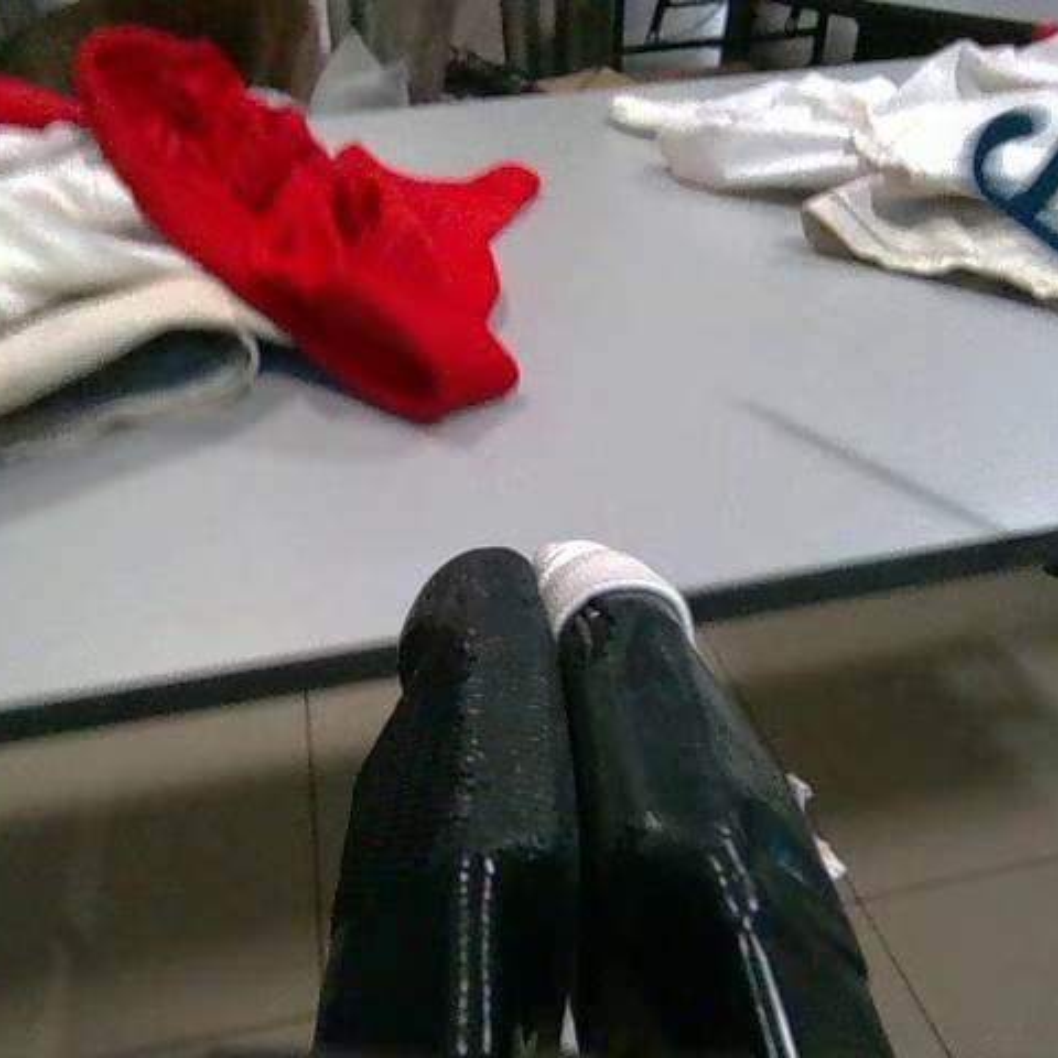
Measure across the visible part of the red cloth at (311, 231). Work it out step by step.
Real size ≈ 18.7 cm
Endpoints: (102, 149), (493, 303)
Size in the image = √((493 − 102)² + (303 − 149)²) = 420 px
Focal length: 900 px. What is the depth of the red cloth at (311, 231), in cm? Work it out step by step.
Distance from the camera = focal length × real size ÷ size in the image = 900 × 18.7 ÷ 420 = 40.1 cm
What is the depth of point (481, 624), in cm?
7.7
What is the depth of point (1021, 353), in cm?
34.3
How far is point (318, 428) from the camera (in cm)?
32.4
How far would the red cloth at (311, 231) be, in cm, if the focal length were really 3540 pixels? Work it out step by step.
Distance from the camera = focal length × real size ÷ size in the image = 3540 × 18.7 ÷ 420 = 157.6 cm
